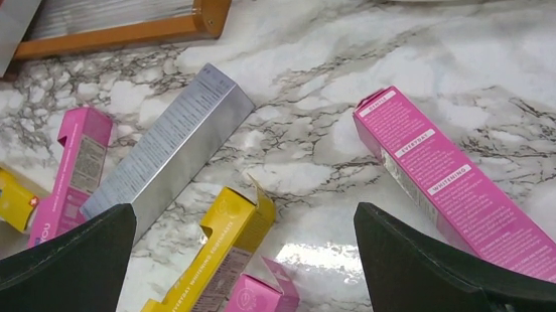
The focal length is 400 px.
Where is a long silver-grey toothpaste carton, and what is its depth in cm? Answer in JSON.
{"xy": [212, 106], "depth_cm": 31.8}
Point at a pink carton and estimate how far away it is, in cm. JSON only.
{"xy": [480, 221], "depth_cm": 20.9}
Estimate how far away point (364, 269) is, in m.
0.138
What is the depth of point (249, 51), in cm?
37.6
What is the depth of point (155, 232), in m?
0.342
